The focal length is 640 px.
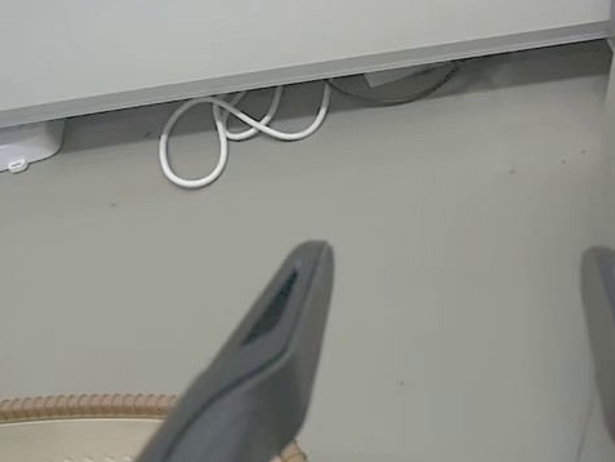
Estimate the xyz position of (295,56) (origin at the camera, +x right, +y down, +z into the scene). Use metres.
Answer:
(-0.011, -0.182, 0.676)

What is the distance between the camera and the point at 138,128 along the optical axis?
2.709ft

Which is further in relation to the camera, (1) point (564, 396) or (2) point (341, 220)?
(2) point (341, 220)

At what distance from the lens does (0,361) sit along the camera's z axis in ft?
2.070

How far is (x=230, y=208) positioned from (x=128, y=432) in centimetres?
34.2

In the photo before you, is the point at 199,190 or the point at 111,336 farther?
the point at 199,190

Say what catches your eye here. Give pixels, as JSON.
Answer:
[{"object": "coiled white cable", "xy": [236, 128]}]

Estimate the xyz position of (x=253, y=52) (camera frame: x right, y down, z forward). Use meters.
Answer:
(-0.054, -0.185, 0.680)

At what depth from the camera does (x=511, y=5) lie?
60.3 cm

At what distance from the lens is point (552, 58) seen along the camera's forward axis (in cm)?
71.0

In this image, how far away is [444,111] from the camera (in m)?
0.698

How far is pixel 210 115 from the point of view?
2.638 feet

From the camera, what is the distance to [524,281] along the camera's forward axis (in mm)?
517

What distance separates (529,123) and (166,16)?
380 mm

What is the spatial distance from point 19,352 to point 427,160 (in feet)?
1.367

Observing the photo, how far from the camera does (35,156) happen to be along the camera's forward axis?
2.713 feet

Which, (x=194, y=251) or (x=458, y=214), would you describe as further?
(x=194, y=251)

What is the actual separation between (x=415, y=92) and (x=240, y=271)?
0.957 ft
